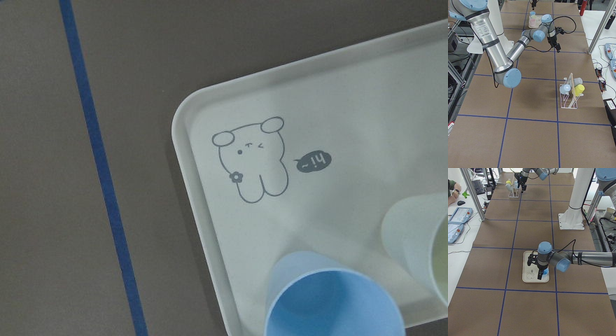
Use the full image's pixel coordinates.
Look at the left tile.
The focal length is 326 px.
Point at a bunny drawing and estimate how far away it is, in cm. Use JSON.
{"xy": [252, 162], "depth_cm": 26.5}
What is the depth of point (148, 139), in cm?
27.0
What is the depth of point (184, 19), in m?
0.270
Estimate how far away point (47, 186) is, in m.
0.272
